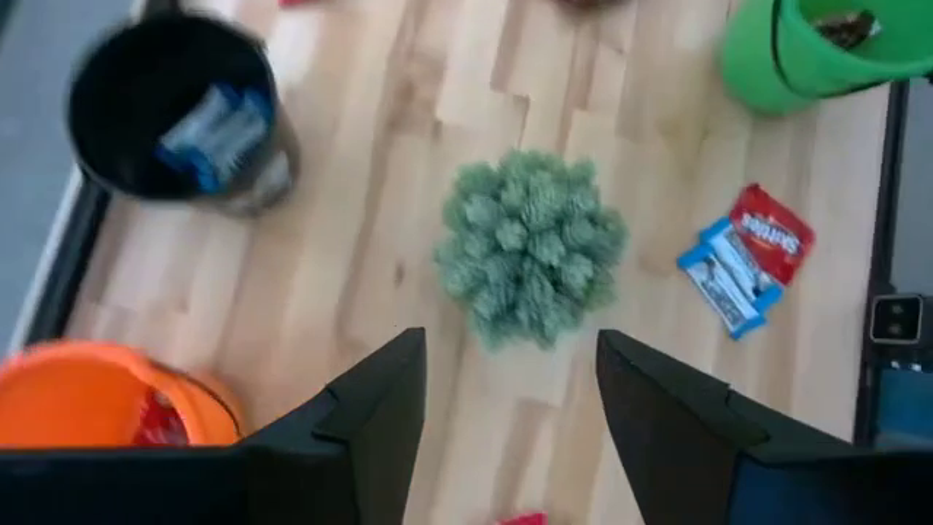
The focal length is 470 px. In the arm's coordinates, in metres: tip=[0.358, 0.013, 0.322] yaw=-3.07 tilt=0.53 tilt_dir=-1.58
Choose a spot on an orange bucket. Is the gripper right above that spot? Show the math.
Orange bucket: at (76, 385)
Spot straight below the gripper: (466, 351)
Gap right in the picture ~ -0.276 m
Gap up in the picture ~ -0.023 m
Picture right, in the arm's axes = (cos(yaw), sin(yaw)) = (cos(-3.07), sin(-3.07)) = (-0.997, -0.072)
Picture up, in the arm's axes = (-sin(yaw), cos(yaw)) = (0.072, -0.997)
Move = gap right * picture right + gap up * picture up = -0.276 * (-0.997, -0.072) + (-0.023) * (0.072, -0.997) = (0.274, 0.043) m
Goal = tip + move = (0.358, 0.013) + (0.274, 0.043) = (0.632, 0.056) m
Length of the move = sqrt(0.274**2 + 0.043**2) = 0.277 m
Lined up (within 0.02 m)? 0.277 >= 0.02, so no
